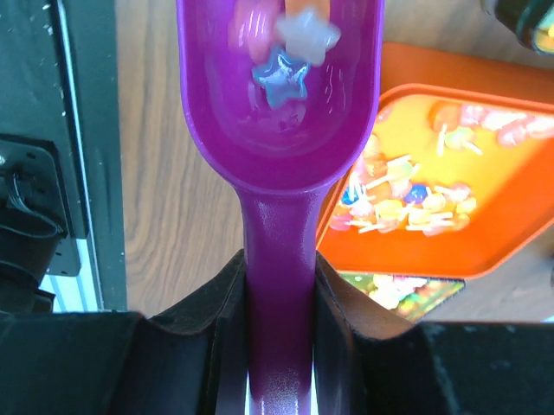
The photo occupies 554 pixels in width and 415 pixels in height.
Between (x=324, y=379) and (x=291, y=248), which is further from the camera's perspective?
(x=291, y=248)

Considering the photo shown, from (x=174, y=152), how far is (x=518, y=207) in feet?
0.99

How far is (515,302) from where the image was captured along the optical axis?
537 millimetres

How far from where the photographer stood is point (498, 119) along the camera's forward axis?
25.5cm

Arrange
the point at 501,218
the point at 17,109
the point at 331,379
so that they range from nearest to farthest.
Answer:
the point at 331,379 → the point at 17,109 → the point at 501,218

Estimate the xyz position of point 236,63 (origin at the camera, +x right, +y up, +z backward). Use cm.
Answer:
(-1.4, 4.4, -10.0)

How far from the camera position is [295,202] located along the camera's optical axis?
0.10 m

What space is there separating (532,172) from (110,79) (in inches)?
13.48

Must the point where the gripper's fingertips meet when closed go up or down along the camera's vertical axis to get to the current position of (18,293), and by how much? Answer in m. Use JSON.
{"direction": "down", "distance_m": 0.042}

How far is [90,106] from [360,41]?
0.23 meters

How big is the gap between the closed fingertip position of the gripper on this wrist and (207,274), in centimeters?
29.7

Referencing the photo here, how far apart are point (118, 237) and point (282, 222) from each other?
12.32 inches

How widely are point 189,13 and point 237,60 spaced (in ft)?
0.06

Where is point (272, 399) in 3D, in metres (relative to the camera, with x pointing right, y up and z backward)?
(-0.004, -0.063, -0.115)

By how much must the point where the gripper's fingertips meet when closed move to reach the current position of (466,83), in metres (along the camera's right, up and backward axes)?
(0.104, 0.091, -0.040)

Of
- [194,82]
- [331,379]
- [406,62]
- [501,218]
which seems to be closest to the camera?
[331,379]

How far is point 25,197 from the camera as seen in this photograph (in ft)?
0.95

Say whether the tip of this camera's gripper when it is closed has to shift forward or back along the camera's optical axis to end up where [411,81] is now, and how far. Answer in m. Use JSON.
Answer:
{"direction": "forward", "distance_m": 0.030}

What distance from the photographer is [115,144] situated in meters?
0.28

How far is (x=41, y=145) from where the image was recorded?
0.26 meters

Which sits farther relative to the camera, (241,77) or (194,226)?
(194,226)

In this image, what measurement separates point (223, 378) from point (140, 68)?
0.701 feet

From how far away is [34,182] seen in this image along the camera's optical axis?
0.915 ft

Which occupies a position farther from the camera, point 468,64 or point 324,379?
point 468,64

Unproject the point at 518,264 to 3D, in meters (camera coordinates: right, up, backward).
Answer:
(0.310, -0.069, -0.444)

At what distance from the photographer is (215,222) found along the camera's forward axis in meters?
0.35

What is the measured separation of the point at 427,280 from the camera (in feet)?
1.38
